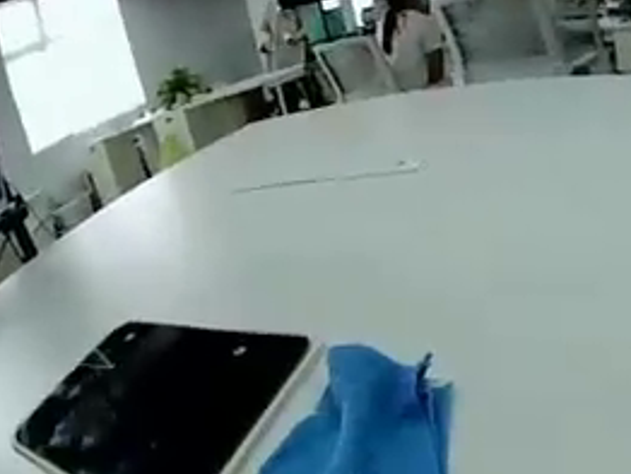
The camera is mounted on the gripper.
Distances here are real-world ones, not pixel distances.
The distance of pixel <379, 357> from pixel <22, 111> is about 5497 millimeters.
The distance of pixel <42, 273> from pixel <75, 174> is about 4721 millimeters.
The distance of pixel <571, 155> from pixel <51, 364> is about 623 millimeters.
